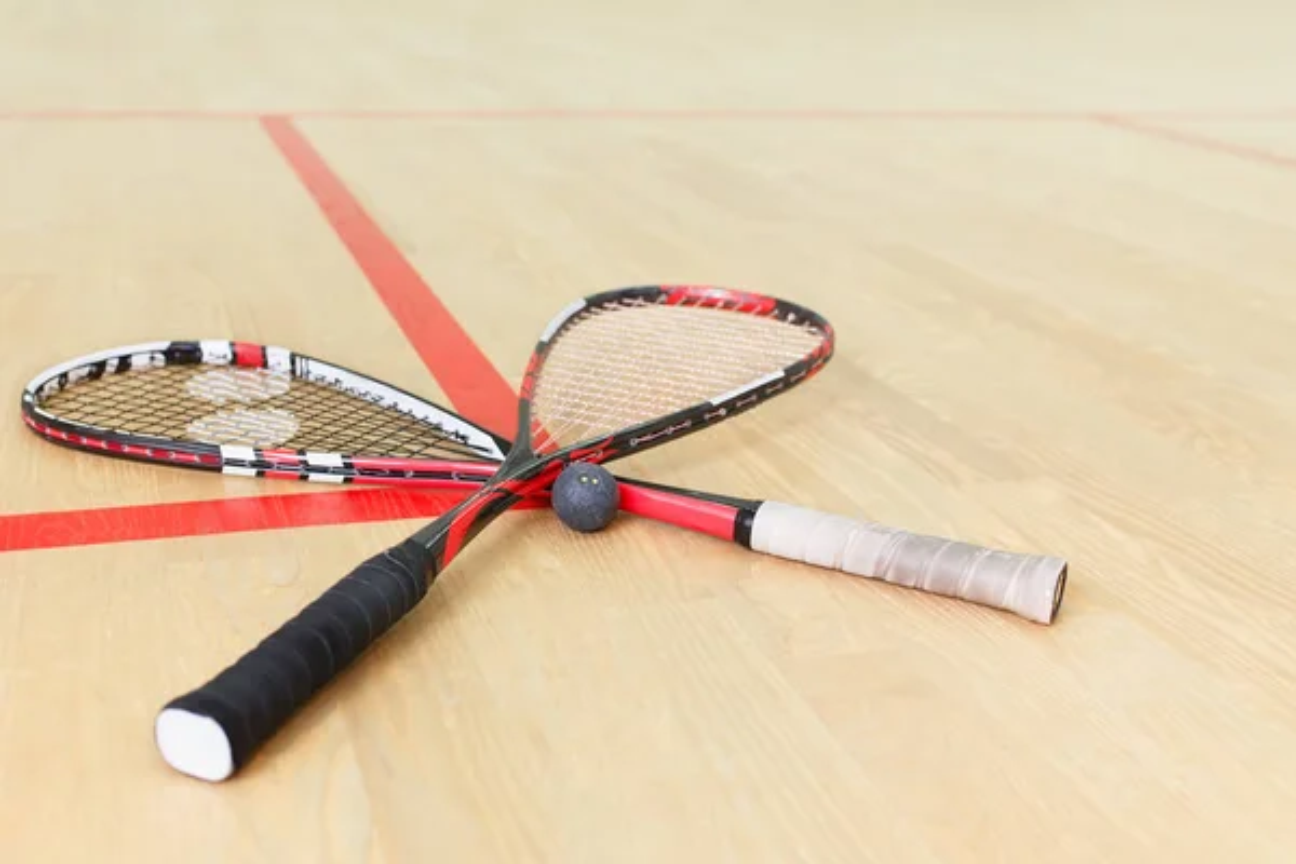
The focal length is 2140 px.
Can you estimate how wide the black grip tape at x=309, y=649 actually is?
0.04 meters.
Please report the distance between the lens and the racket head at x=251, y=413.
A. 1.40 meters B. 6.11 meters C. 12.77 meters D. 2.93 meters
A. 1.40 meters
